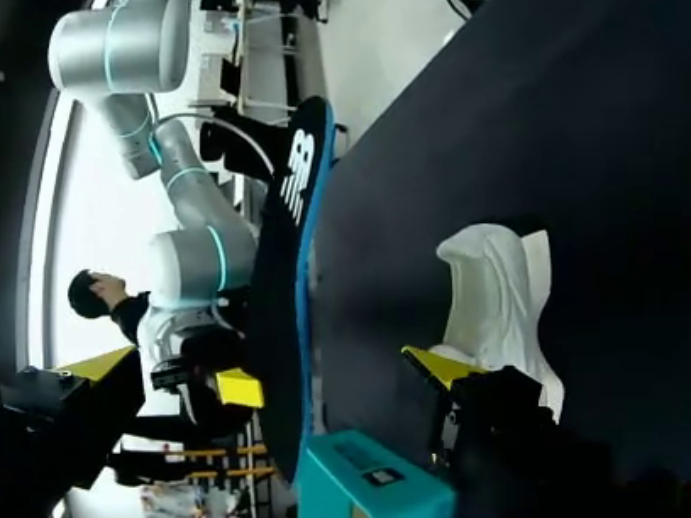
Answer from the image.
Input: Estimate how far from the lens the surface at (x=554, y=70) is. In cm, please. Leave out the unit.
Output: 30.7
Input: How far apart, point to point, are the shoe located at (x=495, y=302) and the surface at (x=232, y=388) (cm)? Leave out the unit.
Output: 24.6
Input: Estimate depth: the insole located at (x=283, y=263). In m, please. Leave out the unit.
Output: 0.206
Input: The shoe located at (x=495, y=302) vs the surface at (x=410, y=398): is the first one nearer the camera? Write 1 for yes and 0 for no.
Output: 1
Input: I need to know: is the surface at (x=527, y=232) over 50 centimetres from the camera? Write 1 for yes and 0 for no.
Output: 0
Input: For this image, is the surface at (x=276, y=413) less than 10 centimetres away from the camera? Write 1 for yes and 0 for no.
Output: 0
